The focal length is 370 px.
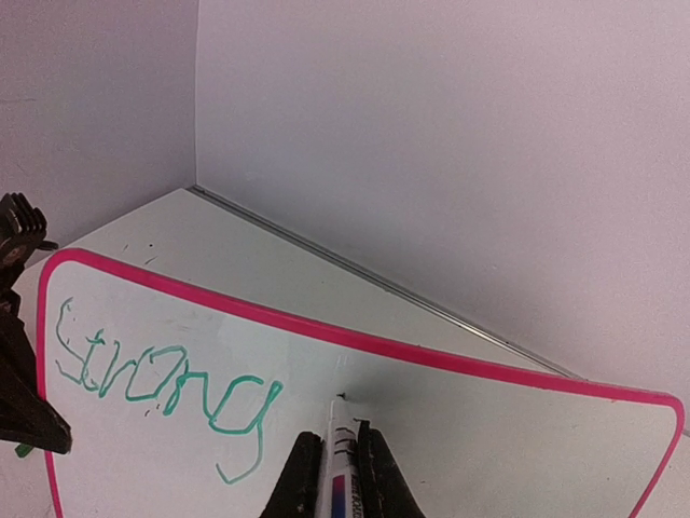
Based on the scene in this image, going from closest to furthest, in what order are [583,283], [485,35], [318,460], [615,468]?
[318,460] → [615,468] → [485,35] → [583,283]

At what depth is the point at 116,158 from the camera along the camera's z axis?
1.917ft

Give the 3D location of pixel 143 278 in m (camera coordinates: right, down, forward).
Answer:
(-0.088, 0.009, 0.154)

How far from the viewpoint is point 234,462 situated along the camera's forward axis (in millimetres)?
152

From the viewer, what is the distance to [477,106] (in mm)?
412

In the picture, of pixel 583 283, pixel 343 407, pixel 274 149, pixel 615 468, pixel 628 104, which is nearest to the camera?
pixel 343 407

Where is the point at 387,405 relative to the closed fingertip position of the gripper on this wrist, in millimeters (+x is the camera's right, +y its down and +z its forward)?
(19, 11, 55)

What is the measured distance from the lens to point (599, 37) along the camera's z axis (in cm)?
28.7

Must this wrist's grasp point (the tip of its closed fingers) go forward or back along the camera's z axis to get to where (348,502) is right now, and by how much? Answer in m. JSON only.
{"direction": "back", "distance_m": 0.033}

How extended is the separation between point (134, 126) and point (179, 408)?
617mm

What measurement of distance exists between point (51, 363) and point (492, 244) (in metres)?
0.501

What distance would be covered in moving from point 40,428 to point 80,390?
0.038 m

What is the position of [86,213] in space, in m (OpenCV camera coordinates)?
(-0.457, -0.085, 0.571)

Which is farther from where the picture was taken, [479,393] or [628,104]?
[628,104]

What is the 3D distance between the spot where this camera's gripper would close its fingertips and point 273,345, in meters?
0.065

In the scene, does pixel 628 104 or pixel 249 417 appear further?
pixel 628 104

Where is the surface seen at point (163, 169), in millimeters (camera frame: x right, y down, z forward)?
(-358, -184, 695)

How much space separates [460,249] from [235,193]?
18.16 inches

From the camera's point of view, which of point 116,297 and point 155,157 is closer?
point 116,297

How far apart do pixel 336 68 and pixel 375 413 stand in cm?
48.5

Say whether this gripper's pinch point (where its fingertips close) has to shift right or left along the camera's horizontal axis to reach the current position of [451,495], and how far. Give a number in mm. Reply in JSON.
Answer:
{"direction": "right", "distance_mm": 52}

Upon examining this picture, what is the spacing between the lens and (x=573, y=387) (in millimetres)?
146

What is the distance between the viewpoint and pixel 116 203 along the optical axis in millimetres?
625

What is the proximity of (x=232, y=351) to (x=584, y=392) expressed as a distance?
0.167 m

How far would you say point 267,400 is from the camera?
0.495ft

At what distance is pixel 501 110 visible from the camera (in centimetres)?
39.8

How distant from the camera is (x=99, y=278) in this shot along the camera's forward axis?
155mm
